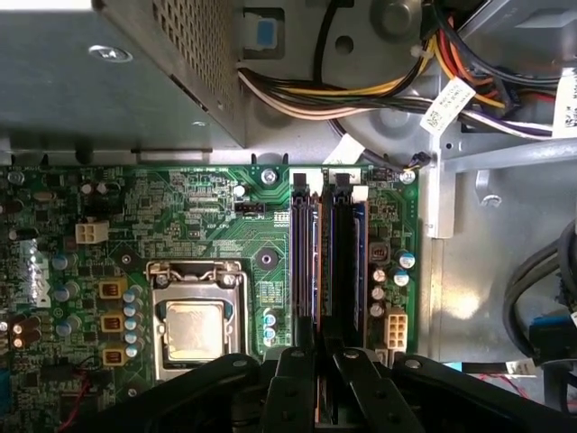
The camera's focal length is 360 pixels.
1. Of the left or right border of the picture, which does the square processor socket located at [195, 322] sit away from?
Right
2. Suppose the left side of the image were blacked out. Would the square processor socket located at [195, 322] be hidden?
Yes
